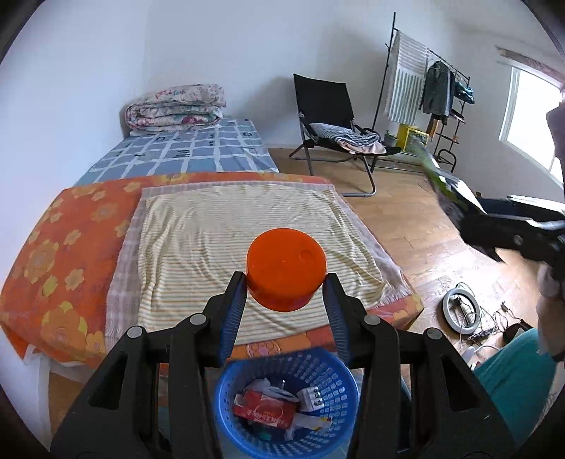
Question: Give me the range from the camera to the surface at x=256, y=192.
Answer: About 26.1 inches

Question: At what distance from the camera does the surface at x=206, y=169 appear?
Answer: About 32.9 inches

Question: Distance of the surface at x=199, y=196 from the lens?
Answer: About 23.6 inches

Question: distance from camera to the surface at x=376, y=261?
Answer: About 19.8 inches

